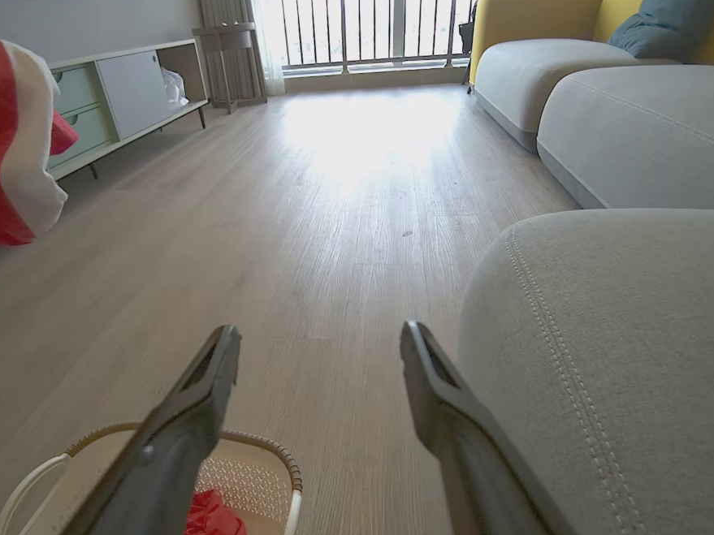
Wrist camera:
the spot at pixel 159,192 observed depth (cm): 158
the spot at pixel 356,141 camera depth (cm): 203
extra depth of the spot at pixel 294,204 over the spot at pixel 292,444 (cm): 79
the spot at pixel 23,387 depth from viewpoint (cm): 73
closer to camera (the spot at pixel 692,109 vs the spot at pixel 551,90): spot at pixel 692,109
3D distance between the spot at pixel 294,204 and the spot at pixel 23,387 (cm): 93
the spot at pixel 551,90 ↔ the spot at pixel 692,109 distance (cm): 74
